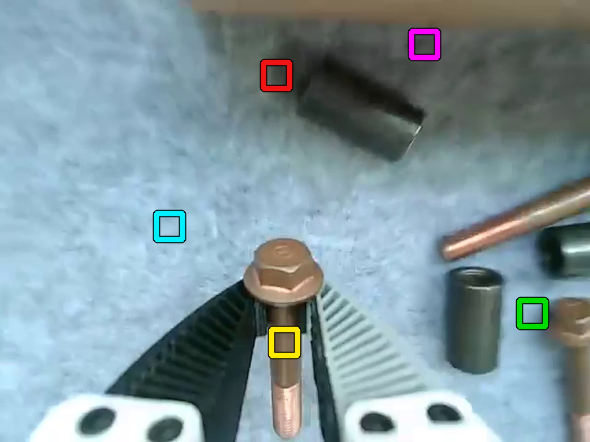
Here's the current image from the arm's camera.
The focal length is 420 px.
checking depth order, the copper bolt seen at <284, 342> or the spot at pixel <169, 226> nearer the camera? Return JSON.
{"estimate": "copper bolt seen at <284, 342>"}
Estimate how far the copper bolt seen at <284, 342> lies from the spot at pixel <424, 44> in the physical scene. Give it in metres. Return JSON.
{"estimate_m": 0.095}
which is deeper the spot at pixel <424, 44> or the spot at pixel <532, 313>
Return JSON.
{"estimate": "spot at pixel <532, 313>"}
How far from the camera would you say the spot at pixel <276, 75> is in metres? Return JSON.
{"estimate_m": 0.125}
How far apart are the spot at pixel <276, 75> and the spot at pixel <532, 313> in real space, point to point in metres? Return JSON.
{"estimate_m": 0.124}
